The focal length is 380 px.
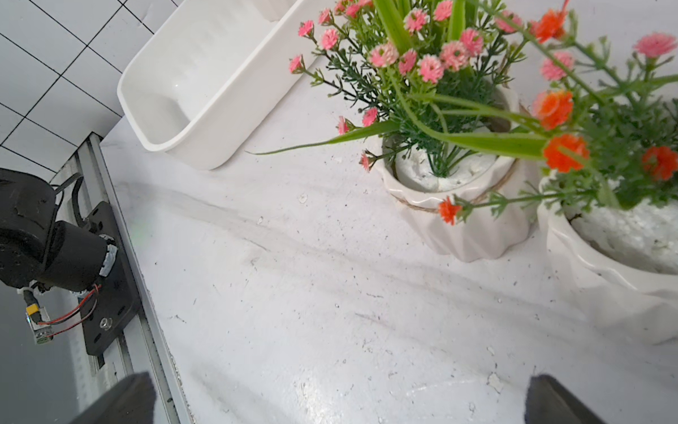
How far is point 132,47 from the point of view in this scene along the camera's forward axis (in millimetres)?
620

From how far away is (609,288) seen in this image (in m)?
0.16

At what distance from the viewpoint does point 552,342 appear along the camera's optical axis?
0.22m

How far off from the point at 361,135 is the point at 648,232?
0.438ft

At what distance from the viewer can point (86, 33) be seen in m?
0.57

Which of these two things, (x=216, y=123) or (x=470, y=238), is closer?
(x=470, y=238)

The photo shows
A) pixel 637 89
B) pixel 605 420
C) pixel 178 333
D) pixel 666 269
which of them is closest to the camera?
pixel 637 89

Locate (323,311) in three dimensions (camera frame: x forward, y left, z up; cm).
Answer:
(29.5, 1.2, -6.9)

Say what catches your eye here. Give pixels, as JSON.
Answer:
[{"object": "box", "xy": [186, 122]}]

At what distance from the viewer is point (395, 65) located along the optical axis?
0.530ft

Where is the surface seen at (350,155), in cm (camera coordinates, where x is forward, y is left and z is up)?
(34.3, -1.0, 4.9)

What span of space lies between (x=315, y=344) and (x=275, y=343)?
3.7 cm

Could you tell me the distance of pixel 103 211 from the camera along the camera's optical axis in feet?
1.65

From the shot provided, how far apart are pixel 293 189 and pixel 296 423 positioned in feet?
0.59

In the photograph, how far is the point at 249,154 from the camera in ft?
1.37

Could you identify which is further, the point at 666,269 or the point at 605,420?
the point at 605,420

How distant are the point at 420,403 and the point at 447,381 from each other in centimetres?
2.0

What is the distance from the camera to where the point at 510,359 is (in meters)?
0.23
